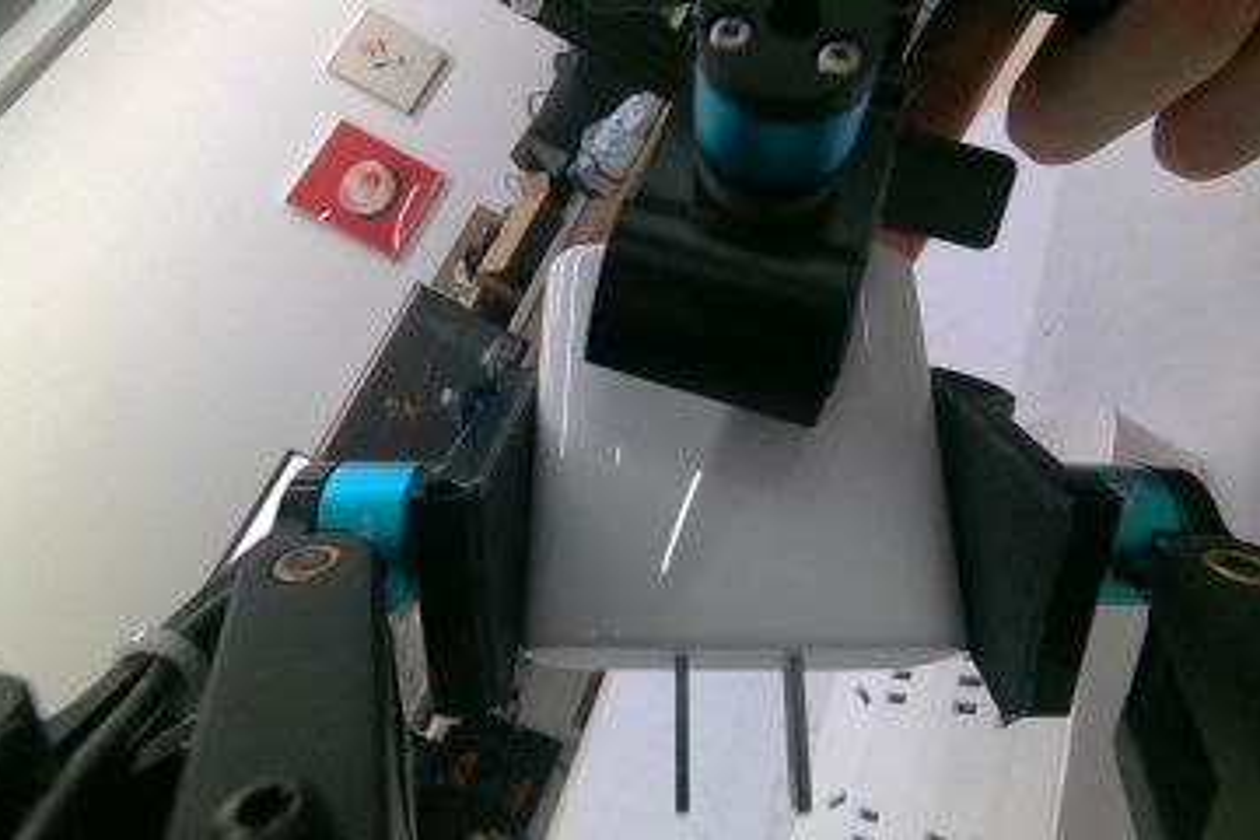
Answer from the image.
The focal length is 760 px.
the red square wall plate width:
49.5 centimeters
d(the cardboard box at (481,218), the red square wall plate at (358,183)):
52.2 centimeters
